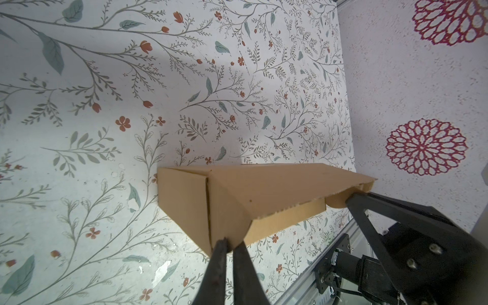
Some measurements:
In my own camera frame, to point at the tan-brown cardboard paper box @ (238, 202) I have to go up.
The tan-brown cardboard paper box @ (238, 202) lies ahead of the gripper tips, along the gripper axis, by 0.7cm.
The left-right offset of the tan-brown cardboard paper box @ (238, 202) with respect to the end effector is 0.3cm right.
